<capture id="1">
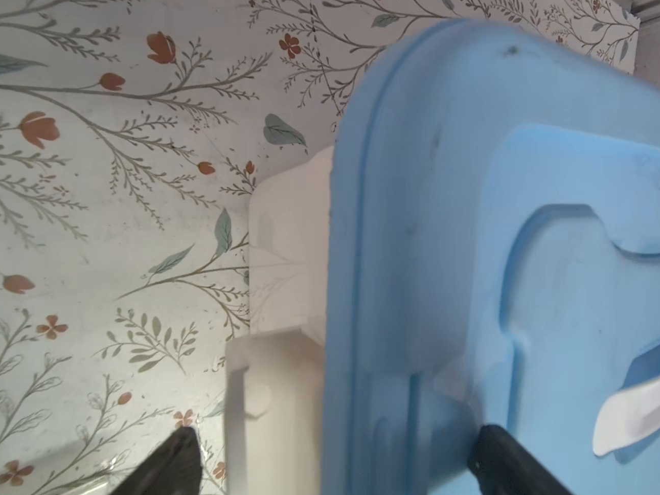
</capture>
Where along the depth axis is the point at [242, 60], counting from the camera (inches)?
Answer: 8.8 in
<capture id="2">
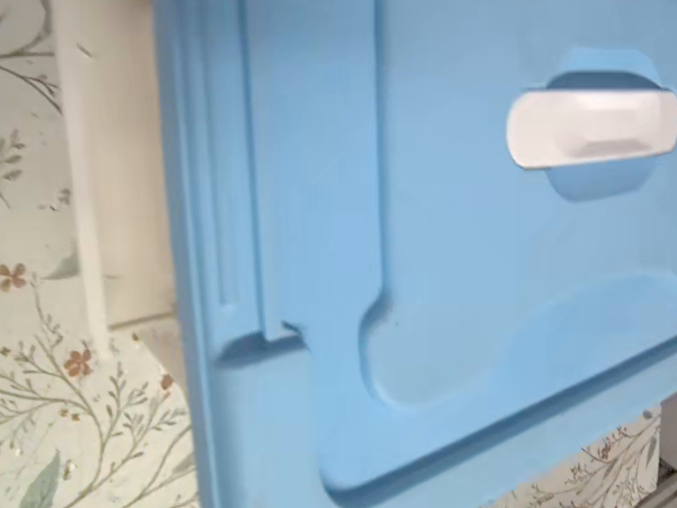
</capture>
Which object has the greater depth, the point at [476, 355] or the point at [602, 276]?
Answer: the point at [602, 276]
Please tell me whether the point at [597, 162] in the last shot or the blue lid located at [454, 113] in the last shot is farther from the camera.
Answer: the point at [597, 162] in the last shot
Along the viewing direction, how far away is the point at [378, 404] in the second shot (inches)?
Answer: 7.3 in
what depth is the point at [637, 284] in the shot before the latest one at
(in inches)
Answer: 5.1 in
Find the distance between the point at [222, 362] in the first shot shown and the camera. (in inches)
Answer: 9.4 in
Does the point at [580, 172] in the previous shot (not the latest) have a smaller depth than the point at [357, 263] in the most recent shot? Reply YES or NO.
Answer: YES
